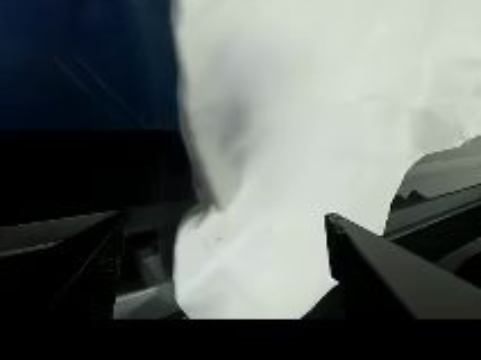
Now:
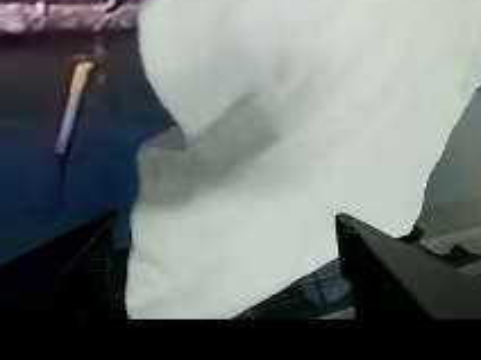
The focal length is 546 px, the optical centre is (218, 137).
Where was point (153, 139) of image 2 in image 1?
moved
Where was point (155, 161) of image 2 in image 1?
moved
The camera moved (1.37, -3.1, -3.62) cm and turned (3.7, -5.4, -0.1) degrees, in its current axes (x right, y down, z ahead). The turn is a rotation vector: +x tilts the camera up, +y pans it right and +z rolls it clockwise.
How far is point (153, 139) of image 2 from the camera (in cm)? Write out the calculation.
In image 1: it moved, so can't triangulate
Depth by eye ≈ 19.7 cm
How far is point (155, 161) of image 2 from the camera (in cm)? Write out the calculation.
In image 1: it moved, so can't triangulate
Depth by eye ≈ 20.4 cm
